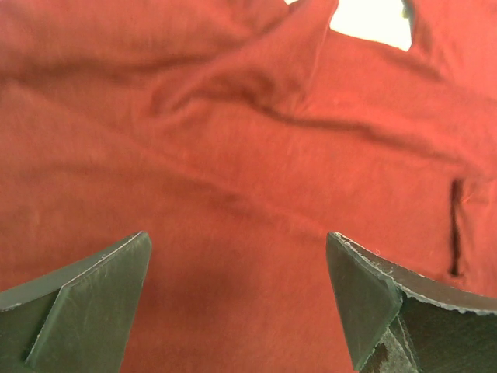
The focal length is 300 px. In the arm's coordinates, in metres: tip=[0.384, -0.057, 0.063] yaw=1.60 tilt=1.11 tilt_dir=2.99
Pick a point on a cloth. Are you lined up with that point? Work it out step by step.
Cloth: at (237, 130)
Where the gripper would land, going straight down: (211, 244)
Error right in the picture: about 0.015 m
Error up in the picture: about 0.081 m
Picture right, in the arm's axes = (cos(yaw), sin(yaw)) = (cos(1.60), sin(1.60)) = (-0.029, 1.000)
Picture up, in the arm's axes = (-sin(yaw), cos(yaw)) = (-1.000, -0.029)
Move = error right * picture right + error up * picture up = 0.015 * (-0.029, 1.000) + 0.081 * (-1.000, -0.029) = (-0.081, 0.013) m
New position = tip + move = (0.384, -0.057) + (-0.081, 0.013) = (0.303, -0.044) m
Distance to move = sqrt((-0.081)^2 + 0.013^2) = 0.082 m
Lined up (within 0.02 m)? 0.082 >= 0.02, so no
